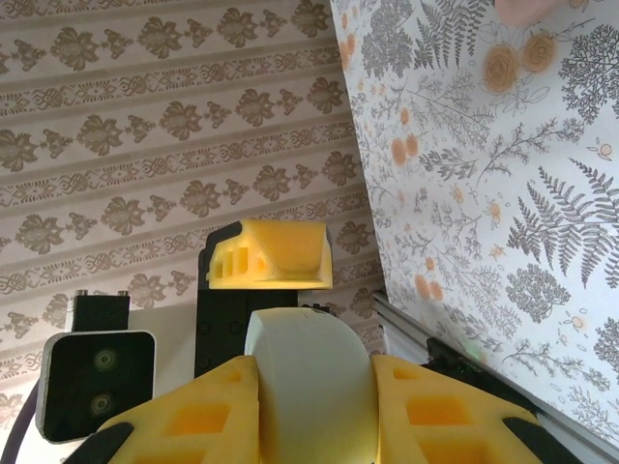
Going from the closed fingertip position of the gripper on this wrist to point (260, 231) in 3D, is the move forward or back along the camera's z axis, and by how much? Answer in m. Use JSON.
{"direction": "forward", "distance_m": 0.049}

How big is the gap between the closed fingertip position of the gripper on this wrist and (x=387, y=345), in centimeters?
73.9

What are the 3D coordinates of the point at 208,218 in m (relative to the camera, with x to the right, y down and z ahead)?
(-0.192, -0.024, 0.699)

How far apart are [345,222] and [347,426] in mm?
689

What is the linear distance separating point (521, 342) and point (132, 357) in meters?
0.370

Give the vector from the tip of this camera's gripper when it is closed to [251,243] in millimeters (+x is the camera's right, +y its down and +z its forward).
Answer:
(-24, -31, 51)

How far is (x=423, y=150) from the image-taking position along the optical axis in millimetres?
472

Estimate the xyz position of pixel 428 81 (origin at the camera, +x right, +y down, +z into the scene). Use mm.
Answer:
(132, -170, 426)

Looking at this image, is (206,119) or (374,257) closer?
(206,119)

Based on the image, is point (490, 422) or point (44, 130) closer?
point (490, 422)

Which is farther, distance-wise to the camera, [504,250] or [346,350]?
[504,250]

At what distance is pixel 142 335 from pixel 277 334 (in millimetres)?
112

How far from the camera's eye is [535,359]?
0.370 m

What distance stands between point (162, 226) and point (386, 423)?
0.681 m

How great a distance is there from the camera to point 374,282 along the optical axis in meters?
0.789

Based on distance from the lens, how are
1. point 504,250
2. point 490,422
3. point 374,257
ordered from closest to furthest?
1. point 490,422
2. point 504,250
3. point 374,257

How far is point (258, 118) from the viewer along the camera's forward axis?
0.701 metres

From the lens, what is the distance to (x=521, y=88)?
0.307 metres

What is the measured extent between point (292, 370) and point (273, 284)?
6.1 cm

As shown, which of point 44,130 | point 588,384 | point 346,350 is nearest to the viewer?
point 346,350

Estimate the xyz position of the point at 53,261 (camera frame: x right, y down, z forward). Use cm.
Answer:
(-44.7, 5.1, 64.5)

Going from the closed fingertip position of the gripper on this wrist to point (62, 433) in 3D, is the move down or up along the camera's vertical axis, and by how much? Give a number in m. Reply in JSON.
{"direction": "down", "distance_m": 0.043}

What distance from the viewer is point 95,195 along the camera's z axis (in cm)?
65.0

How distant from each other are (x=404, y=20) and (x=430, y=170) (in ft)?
0.586

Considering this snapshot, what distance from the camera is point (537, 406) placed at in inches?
15.08

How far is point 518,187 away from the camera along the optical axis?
1.102 ft

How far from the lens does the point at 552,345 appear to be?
0.343 meters
